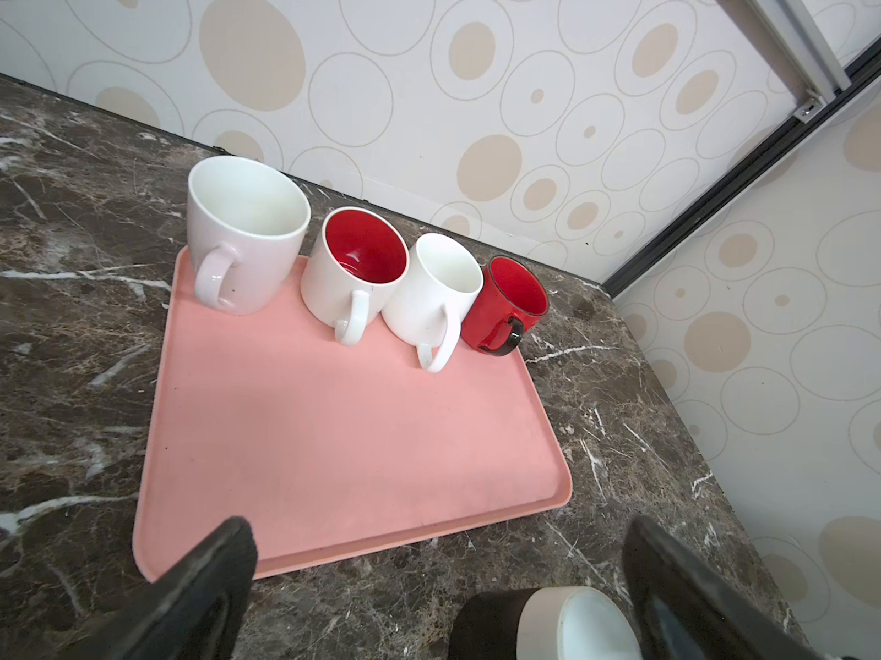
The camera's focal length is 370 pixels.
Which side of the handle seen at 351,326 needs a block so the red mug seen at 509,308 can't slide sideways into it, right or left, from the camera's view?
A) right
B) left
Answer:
A)
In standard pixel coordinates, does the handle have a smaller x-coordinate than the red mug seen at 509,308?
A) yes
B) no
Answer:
A)
